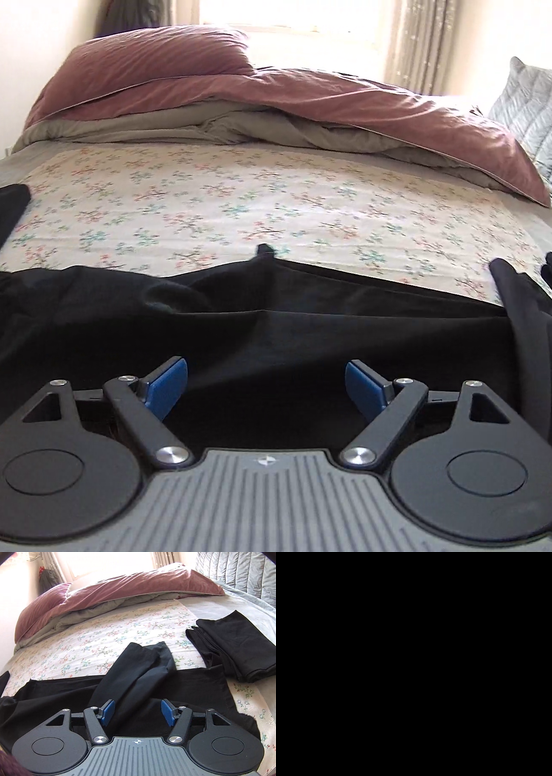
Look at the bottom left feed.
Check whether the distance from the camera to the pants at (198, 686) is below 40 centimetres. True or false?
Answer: true
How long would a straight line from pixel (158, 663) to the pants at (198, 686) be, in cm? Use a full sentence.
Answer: Pixel (158, 663) and the pants at (198, 686) sit about 10.4 centimetres from each other.
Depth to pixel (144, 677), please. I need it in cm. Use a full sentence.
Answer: In camera coordinates, pixel (144, 677) has a depth of 25.1 centimetres.
